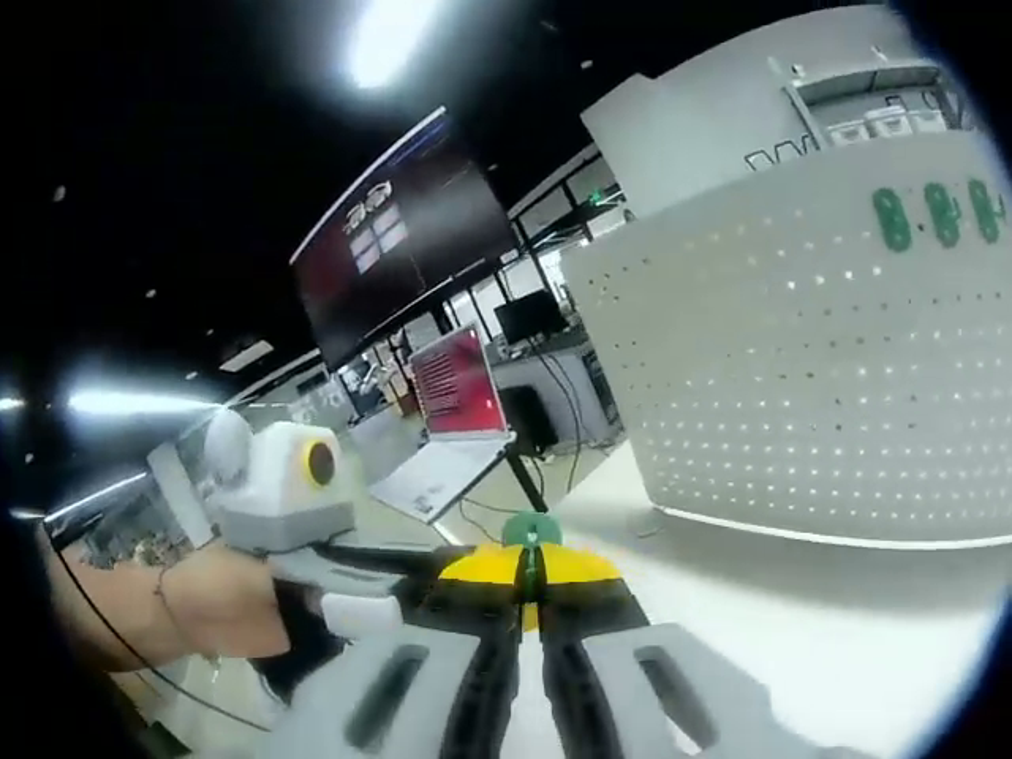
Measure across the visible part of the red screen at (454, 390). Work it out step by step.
Real size ≈ 23.9 cm
Opposite edges: (439, 340), (470, 438)
Size in the image = sqrt((470 - 439)^2 + (438 - 340)^2) = 103 px
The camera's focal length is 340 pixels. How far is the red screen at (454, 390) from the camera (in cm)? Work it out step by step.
Distance from the camera = focal length * real size / size in the image = 340 * 23.9 / 103 = 78.9 cm
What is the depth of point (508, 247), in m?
0.512
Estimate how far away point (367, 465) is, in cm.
388.9
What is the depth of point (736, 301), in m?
0.236
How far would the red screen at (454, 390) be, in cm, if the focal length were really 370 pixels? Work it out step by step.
Distance from the camera = focal length * real size / size in the image = 370 * 23.9 / 103 = 85.9 cm
